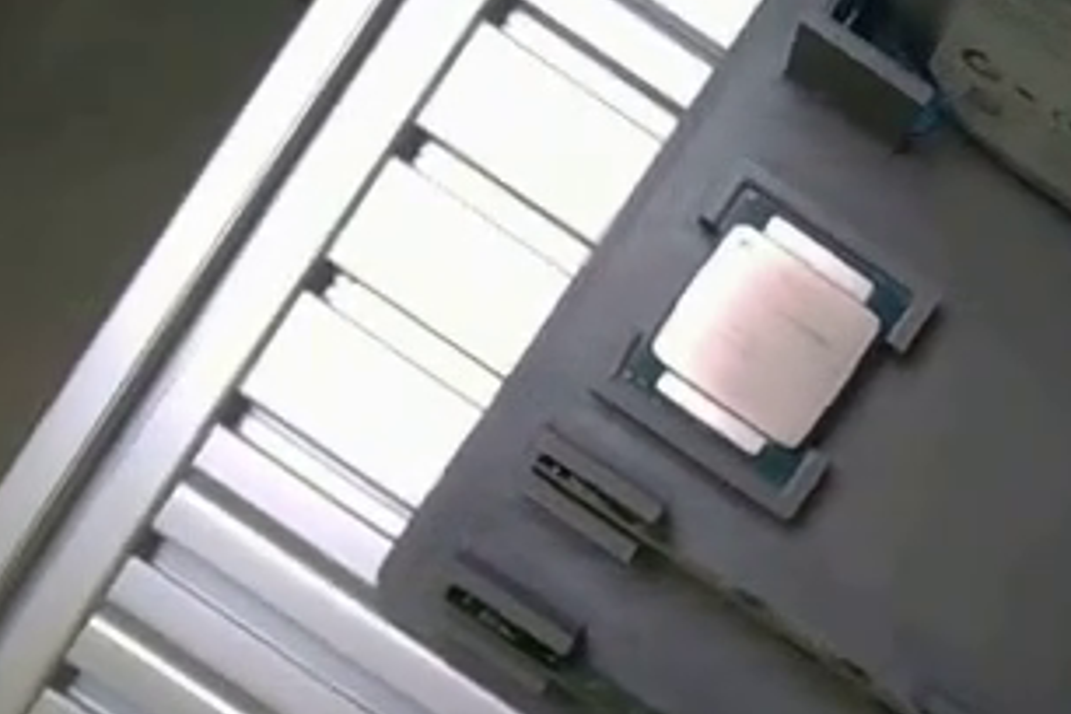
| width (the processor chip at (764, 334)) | 4.2 centimetres. |
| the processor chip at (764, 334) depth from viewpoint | 31.7 centimetres. |
